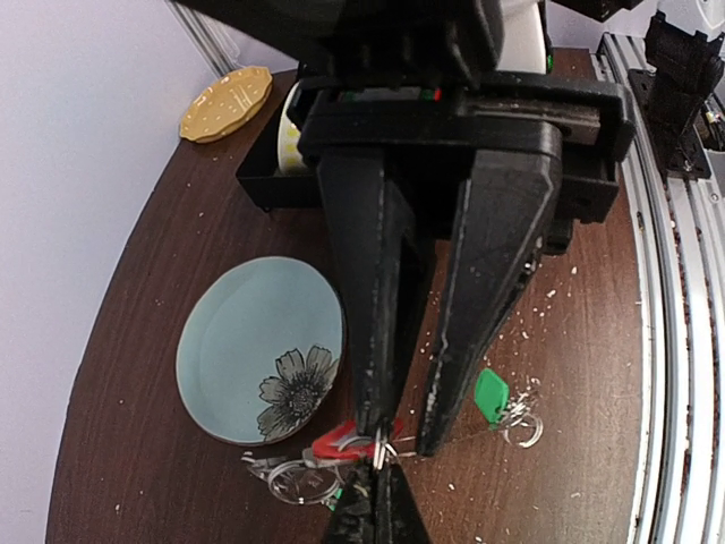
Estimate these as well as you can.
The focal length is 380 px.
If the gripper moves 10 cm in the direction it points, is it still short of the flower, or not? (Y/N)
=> Y.
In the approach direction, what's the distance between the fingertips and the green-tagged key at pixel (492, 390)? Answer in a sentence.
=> The green-tagged key at pixel (492, 390) is 16.9 cm ahead.
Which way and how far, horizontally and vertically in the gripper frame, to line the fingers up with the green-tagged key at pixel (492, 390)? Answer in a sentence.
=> Aligning the claw with the green-tagged key at pixel (492, 390) in the tool frame takes 9.4 cm to the right and 11.7 cm down.
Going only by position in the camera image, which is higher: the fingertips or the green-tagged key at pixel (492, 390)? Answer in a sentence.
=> In the camera image, the green-tagged key at pixel (492, 390) appears higher than the fingertips.
